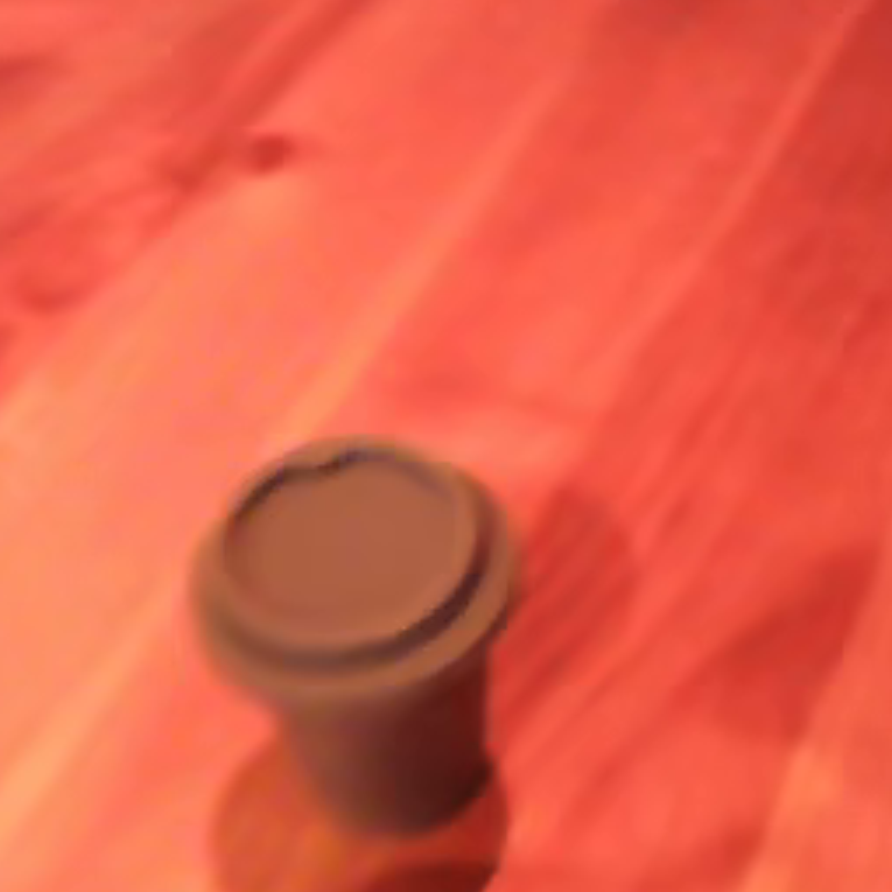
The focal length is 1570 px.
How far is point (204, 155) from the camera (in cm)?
29.5
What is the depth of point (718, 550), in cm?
21.4
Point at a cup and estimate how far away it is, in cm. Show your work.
Location: (362, 568)
Edges: (272, 709), (510, 525)
Size in the image = sqrt((510 - 272)^2 + (709 - 525)^2) = 301 px
Physical size: about 3.3 cm
Distance from the camera = focal length * physical size / size in the image = 1570 * 3.3 / 301 = 17.2 cm
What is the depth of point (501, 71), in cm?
30.0
